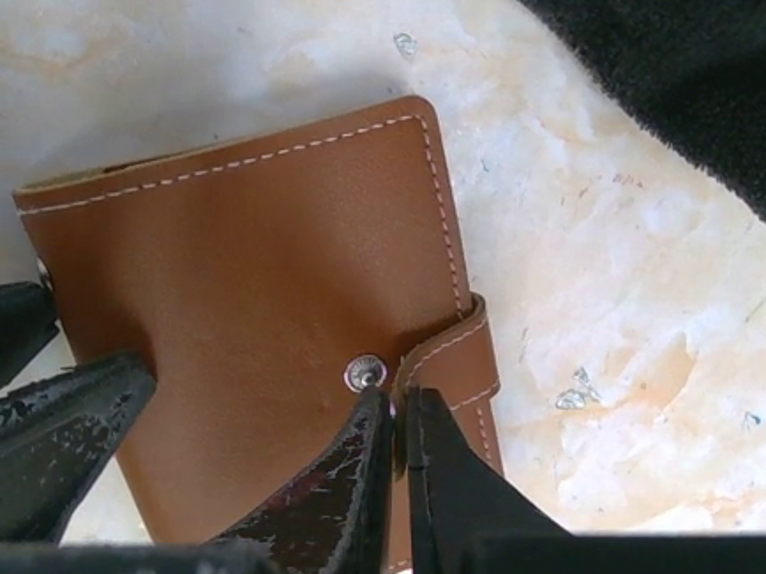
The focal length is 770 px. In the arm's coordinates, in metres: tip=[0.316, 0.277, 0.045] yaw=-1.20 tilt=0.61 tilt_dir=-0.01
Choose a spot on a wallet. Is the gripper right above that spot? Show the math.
Wallet: at (251, 260)
Where the gripper would land: (394, 377)
Gap right in the picture ~ -0.027 m
Gap up in the picture ~ 0.027 m
Picture right, in the arm's axes = (cos(yaw), sin(yaw)) = (cos(-1.20), sin(-1.20)) = (0.362, -0.932)
Picture up, in the arm's axes = (-sin(yaw), cos(yaw)) = (0.932, 0.362)
Move = gap right * picture right + gap up * picture up = -0.027 * (0.362, -0.932) + 0.027 * (0.932, 0.362) = (0.015, 0.035) m
Goal = tip + move = (0.316, 0.277) + (0.015, 0.035) = (0.331, 0.312) m
Distance to move = sqrt(0.015**2 + 0.035**2) = 0.038 m
Lined up (within 0.02 m)? 0.038 >= 0.02, so no
